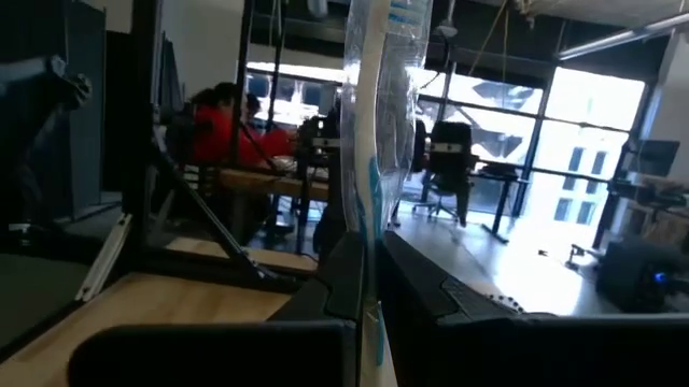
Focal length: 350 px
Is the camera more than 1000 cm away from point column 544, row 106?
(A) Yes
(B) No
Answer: (B)
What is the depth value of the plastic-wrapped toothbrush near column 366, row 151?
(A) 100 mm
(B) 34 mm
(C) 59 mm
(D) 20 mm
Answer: (A)
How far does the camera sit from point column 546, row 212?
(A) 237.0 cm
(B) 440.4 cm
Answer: (B)
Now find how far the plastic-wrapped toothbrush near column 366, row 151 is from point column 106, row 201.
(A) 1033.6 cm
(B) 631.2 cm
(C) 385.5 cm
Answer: (C)
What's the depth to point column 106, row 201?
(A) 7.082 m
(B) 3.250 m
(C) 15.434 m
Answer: (B)
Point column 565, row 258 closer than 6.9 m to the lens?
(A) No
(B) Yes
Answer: (B)
